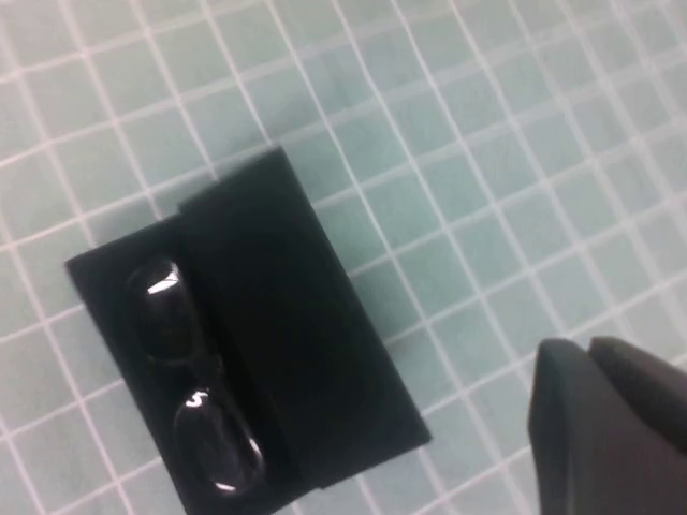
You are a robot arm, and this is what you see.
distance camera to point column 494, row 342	411 millimetres.
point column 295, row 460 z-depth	338 millimetres.
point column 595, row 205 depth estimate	439 millimetres.
